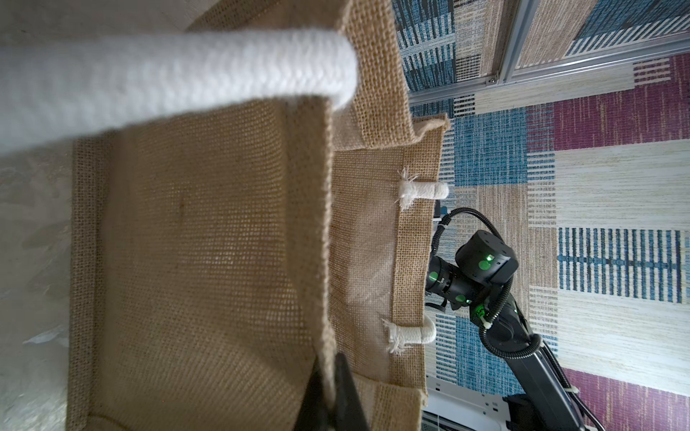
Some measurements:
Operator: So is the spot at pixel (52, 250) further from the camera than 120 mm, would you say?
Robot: yes
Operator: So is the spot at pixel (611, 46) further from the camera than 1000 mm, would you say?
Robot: no
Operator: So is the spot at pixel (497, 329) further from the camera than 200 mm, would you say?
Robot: yes
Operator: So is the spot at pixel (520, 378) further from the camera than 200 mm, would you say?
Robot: yes
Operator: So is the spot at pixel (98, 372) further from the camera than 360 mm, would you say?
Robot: no
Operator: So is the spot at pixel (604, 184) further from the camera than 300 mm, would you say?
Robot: yes
